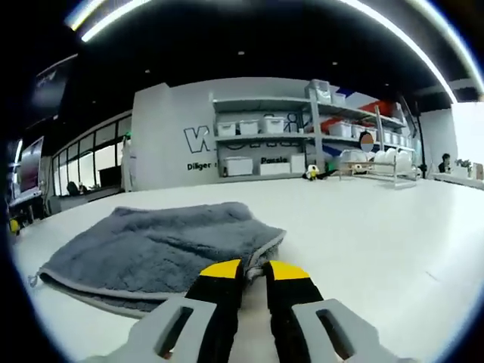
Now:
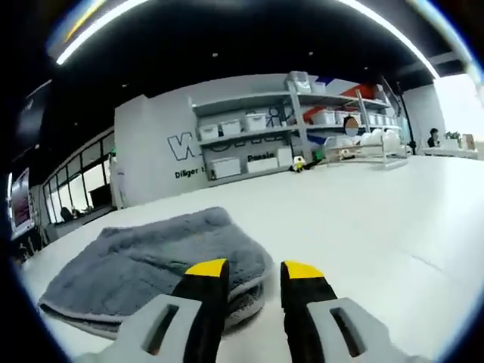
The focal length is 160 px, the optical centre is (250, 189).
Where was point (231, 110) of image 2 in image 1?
[250, 110]
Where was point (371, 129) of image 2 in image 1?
[385, 147]
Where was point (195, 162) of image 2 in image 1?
[209, 157]
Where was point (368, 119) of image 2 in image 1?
[384, 136]
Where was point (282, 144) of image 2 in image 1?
[296, 151]
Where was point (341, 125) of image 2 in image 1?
[356, 139]
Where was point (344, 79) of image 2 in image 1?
[364, 94]
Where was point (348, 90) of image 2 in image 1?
[367, 105]
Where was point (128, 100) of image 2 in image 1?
[149, 87]
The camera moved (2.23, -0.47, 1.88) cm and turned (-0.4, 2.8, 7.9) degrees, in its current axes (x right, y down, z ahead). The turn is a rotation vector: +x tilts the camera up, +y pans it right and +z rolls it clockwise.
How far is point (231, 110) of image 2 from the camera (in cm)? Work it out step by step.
Same point in image 1: (250, 110)
Lens distortion: too large to triangulate
Depth ≈ 250.0 cm
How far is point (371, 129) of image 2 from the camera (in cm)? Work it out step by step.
Same point in image 1: (385, 147)
Lens distortion: too large to triangulate
Depth ≈ 247.0 cm
